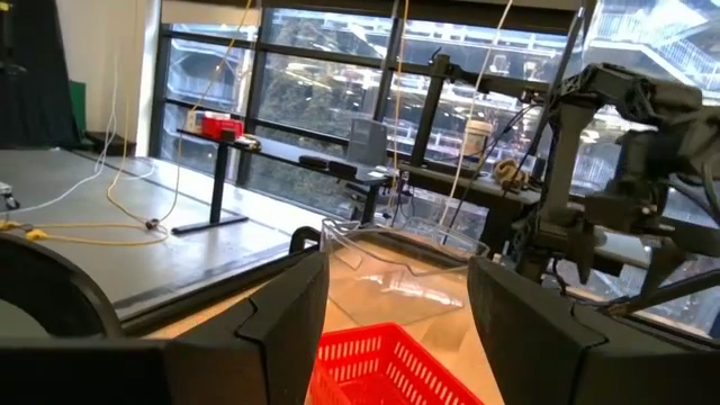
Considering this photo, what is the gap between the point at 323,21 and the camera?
144.28 inches

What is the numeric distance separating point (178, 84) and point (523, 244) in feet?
16.487

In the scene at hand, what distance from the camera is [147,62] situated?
15.130ft

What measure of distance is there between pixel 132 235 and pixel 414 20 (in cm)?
293.9

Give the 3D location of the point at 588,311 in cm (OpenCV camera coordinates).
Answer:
(4.4, 2.1, 7.1)

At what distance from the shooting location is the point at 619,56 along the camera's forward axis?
274.0cm

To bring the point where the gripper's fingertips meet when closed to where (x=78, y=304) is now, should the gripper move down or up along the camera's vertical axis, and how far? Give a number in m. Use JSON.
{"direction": "down", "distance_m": 0.022}

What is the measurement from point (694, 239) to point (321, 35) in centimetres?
383.1

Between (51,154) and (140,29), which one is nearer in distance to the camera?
(51,154)

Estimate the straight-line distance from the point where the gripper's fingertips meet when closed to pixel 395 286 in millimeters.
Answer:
409

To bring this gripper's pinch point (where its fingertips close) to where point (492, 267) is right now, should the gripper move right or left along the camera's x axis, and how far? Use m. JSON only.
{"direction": "right", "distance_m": 0.023}

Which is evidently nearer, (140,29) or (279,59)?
(279,59)

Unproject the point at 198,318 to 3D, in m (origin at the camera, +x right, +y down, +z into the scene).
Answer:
(-0.193, 0.132, 0.425)

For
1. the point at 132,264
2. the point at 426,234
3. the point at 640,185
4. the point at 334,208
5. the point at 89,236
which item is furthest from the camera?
the point at 334,208

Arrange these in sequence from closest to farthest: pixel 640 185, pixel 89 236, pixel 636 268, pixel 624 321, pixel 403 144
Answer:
pixel 640 185 → pixel 624 321 → pixel 636 268 → pixel 89 236 → pixel 403 144

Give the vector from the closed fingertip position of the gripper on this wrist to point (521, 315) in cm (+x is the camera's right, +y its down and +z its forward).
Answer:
(2.3, 0.4, -3.4)

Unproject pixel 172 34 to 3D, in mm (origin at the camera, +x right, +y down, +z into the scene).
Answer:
(-2403, -2167, 4546)

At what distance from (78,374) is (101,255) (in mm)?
2774

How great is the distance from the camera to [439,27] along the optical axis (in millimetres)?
3212

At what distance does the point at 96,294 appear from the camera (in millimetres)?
154

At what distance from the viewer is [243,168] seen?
435.6cm

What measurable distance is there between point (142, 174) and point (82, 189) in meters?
0.893

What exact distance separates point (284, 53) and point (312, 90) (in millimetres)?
530

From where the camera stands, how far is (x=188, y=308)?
0.425m

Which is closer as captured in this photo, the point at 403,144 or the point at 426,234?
the point at 426,234

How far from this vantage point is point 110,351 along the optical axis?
35 mm

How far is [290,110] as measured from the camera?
13.033ft
